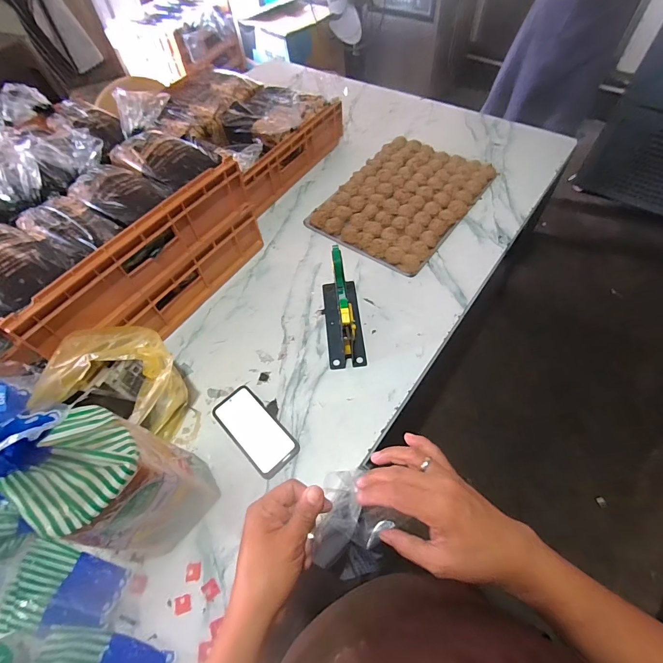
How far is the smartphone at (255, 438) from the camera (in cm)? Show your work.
Opposite edges: (226, 397), (284, 465)
True span across the line of sight ≈ 15.9 cm
Span in pixels = sqrt((284 - 226)^2 + (465 - 397)^2) = 89 px
Focal length ≈ 360 px
Depth = focal length * true span / span in pixels = 360 * 15.9 / 89 = 64.3 cm
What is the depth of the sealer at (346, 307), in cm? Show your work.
Opposite edges: (335, 245), (353, 367)
True span across the line of sight ≈ 24.1 cm
Span in pixels = sqrt((353 - 335)^2 + (367 - 245)^2) = 123 px
Depth = focal length * true span / span in pixels = 360 * 24.1 / 123 = 70.5 cm
